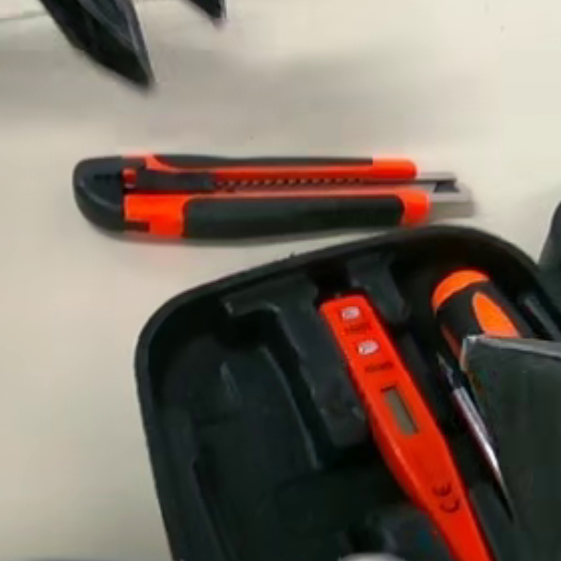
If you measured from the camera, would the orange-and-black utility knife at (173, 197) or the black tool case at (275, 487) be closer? black tool case
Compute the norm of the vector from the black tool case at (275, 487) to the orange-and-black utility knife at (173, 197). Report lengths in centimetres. 12.0
